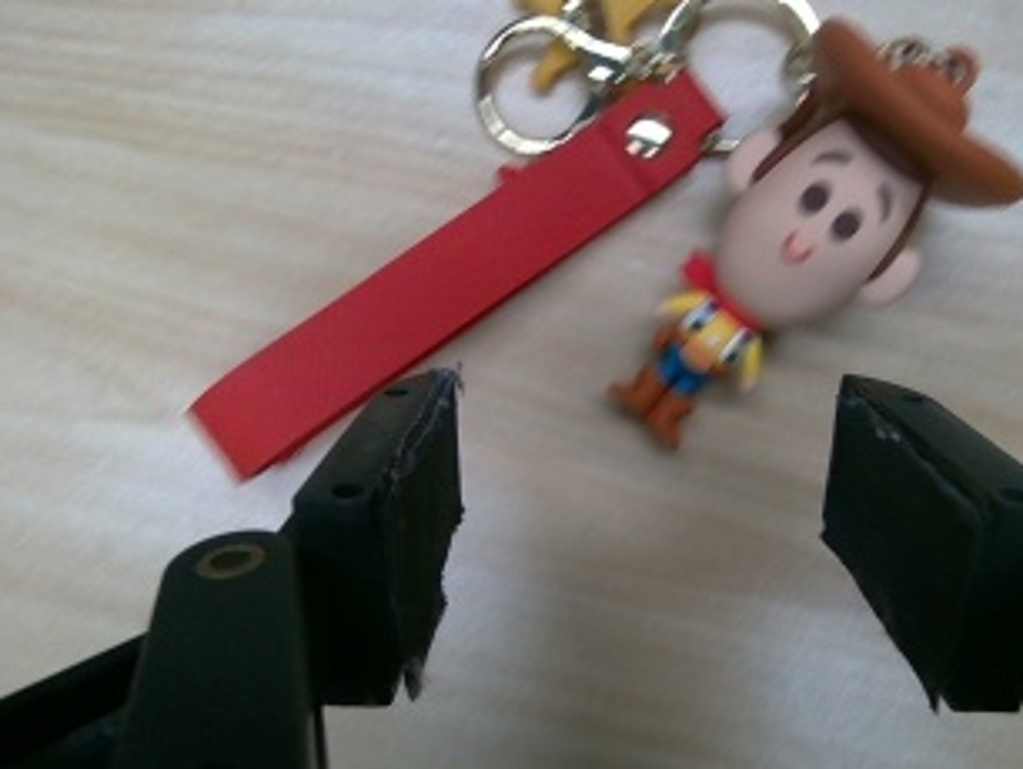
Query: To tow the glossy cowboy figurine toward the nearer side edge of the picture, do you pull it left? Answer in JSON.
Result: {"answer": "no"}
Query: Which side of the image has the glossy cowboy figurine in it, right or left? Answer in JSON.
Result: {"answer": "right"}
